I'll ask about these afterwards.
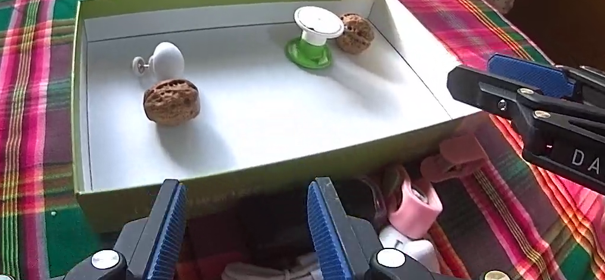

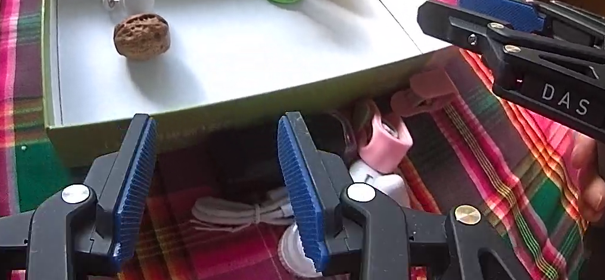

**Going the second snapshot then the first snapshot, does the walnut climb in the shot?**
no

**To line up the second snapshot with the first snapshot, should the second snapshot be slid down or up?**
down

